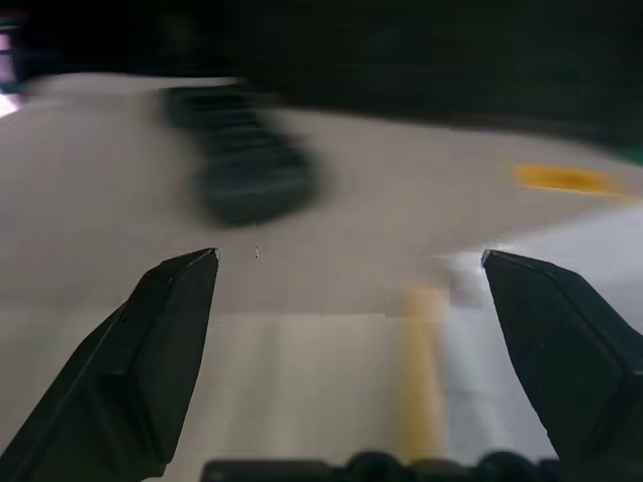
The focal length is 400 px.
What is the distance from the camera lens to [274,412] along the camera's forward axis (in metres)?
0.146

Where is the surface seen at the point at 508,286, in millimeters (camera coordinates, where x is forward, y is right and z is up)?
(90, 42, -10)

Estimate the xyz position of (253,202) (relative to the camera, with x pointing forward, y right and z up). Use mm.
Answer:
(217, -37, 21)

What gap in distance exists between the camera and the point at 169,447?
0.227ft

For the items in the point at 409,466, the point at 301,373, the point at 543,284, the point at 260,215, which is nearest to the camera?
the point at 409,466

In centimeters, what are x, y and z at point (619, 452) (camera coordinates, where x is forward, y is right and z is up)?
(6.1, 4.6, -3.3)

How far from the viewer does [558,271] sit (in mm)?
80

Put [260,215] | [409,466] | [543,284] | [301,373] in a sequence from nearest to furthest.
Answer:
[409,466] < [543,284] < [301,373] < [260,215]

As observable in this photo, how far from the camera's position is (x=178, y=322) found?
75 millimetres

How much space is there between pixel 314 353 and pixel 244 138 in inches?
6.11

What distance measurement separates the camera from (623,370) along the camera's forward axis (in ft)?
0.189

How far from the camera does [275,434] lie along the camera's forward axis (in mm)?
140

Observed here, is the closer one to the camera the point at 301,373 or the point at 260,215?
the point at 301,373

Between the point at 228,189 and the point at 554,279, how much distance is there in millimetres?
169

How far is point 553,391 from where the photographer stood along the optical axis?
0.236 ft

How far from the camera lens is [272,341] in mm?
170

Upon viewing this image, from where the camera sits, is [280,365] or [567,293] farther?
[280,365]

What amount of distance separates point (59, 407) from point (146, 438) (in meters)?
0.016

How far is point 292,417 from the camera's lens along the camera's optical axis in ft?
0.476

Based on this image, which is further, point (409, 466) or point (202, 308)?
point (202, 308)

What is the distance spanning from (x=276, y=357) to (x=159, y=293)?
101mm

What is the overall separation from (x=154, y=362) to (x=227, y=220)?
0.163 m
